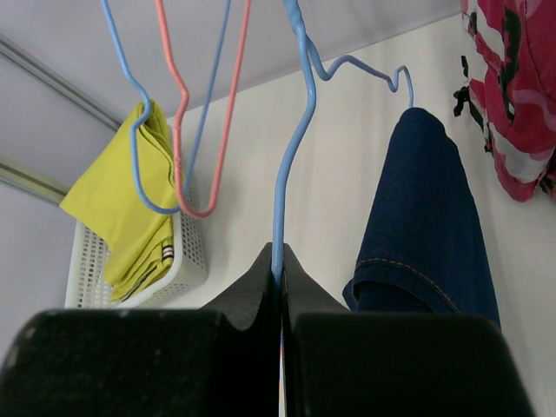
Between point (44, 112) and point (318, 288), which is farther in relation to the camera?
point (44, 112)

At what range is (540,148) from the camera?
25.8 cm

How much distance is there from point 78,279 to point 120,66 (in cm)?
47.4

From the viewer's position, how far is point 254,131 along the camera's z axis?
676mm

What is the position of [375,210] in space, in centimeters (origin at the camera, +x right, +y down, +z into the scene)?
(6.6, 0.0, 24.0)

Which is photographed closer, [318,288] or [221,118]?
[318,288]

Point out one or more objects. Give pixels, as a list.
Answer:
- blue wire hanger (286, 162)

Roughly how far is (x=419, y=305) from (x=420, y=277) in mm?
16

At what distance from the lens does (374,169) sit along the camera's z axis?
0.493 metres

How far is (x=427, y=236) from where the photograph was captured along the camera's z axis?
22.2 centimetres

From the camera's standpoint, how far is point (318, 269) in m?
0.473

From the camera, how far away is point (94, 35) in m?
0.690

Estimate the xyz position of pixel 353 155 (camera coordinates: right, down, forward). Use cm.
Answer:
(11.0, -8.5, 52.4)

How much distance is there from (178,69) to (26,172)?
0.371m

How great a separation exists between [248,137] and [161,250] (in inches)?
11.59

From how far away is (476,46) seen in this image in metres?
0.317

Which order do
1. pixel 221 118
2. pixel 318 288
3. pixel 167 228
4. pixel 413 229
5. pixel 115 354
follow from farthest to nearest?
pixel 221 118, pixel 167 228, pixel 413 229, pixel 318 288, pixel 115 354

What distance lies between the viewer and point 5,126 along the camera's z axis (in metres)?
0.722
